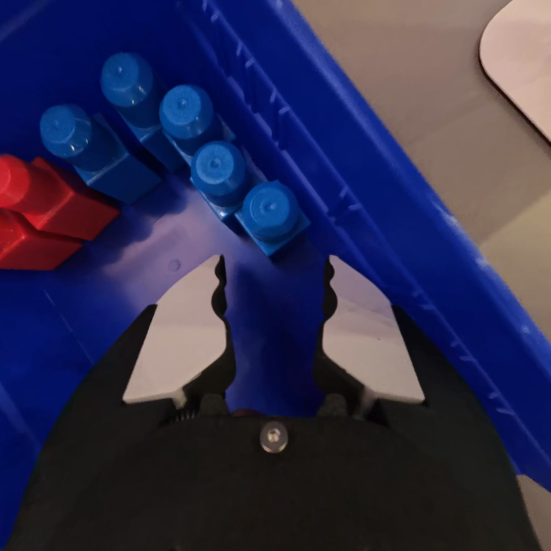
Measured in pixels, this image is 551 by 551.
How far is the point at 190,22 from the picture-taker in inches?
4.31

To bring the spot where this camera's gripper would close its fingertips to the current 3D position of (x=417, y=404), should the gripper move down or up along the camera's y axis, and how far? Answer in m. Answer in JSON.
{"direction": "down", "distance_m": 0.043}

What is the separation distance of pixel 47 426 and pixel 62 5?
202mm

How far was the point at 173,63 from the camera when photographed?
5.25 inches

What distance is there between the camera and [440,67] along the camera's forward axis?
0.529 ft

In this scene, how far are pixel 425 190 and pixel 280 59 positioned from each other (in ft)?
0.204

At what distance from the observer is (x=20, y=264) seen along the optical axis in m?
0.150

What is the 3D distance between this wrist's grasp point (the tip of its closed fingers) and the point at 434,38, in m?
0.192

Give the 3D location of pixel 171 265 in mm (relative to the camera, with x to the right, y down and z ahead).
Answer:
(-76, -7, 170)

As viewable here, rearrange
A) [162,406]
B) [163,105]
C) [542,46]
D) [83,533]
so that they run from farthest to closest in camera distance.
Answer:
1. [542,46]
2. [163,105]
3. [162,406]
4. [83,533]

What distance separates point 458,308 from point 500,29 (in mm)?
215

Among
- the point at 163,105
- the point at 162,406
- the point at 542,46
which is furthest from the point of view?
the point at 542,46

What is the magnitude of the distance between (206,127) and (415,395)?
13.4 centimetres

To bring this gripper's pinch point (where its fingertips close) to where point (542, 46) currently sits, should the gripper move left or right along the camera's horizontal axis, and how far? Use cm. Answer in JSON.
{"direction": "right", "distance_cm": 17.8}

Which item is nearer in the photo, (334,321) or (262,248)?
(334,321)

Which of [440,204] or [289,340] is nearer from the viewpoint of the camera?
[440,204]

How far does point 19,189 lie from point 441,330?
20.4cm

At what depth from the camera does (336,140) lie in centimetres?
7.5

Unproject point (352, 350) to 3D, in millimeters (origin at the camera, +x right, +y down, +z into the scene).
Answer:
(24, 23, 72)

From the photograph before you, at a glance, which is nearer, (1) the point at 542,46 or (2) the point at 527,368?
(2) the point at 527,368

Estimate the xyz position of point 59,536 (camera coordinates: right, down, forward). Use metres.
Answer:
(-0.035, 0.042, 0.037)

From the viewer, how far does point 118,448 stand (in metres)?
0.050

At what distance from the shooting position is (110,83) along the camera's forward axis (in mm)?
111

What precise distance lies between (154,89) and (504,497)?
0.603 ft

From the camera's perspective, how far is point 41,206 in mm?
128

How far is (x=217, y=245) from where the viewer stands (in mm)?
168

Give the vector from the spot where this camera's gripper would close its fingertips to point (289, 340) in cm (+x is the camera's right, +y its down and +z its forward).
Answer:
(1.0, 5.6, 2.2)
